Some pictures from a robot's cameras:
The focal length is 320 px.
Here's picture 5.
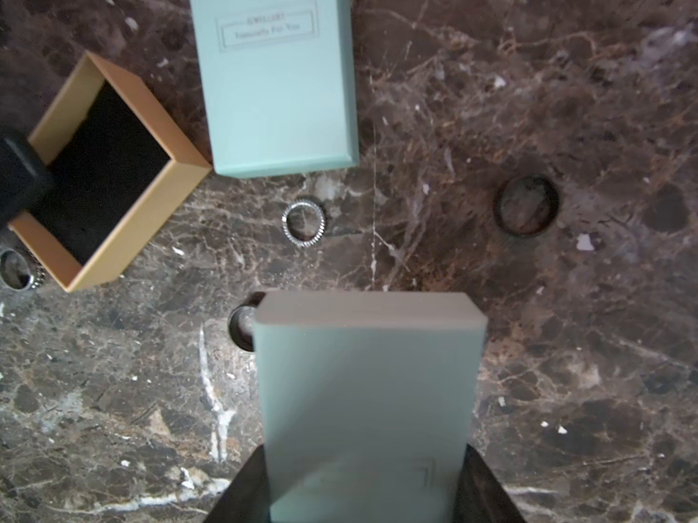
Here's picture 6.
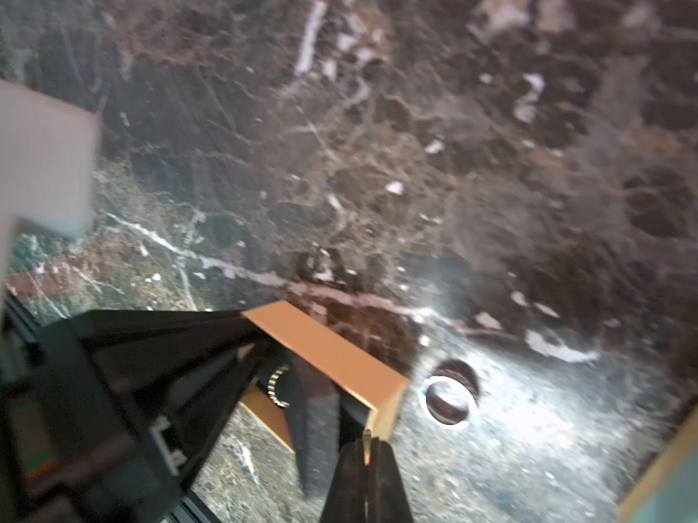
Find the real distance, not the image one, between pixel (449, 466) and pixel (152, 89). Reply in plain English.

About 244 mm, straight-line.

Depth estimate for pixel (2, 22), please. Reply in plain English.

Maybe 275 mm.

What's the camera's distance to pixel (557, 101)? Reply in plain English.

I'd estimate 96 mm.

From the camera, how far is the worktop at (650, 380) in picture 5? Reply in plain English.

Close to 130 mm.

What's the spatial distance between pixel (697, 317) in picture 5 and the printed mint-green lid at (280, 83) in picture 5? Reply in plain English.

Around 181 mm, point to point.

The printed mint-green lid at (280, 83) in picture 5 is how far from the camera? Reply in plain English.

That's 111 mm.

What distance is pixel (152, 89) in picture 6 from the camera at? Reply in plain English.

194 mm or so.

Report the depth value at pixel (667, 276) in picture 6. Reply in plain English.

Approximately 89 mm.

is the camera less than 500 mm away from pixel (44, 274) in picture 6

yes

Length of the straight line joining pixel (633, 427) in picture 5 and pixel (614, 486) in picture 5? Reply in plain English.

Just about 29 mm.

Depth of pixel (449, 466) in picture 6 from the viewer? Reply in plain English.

It's about 136 mm away.

